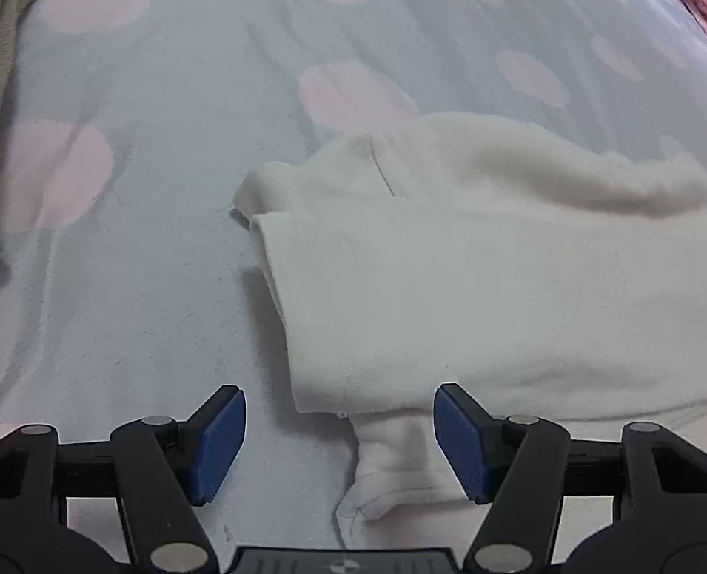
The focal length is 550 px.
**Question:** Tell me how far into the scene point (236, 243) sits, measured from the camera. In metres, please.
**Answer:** It's about 0.23 metres away.

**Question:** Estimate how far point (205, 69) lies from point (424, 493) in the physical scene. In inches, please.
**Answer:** About 10 inches, straight-line.

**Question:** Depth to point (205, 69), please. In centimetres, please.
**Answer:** Roughly 29 centimetres.

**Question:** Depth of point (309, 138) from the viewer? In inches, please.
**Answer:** It's roughly 11 inches from the lens.

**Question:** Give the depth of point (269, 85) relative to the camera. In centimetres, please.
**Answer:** 30 centimetres or so.

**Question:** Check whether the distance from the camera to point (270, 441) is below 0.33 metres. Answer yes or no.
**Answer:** yes

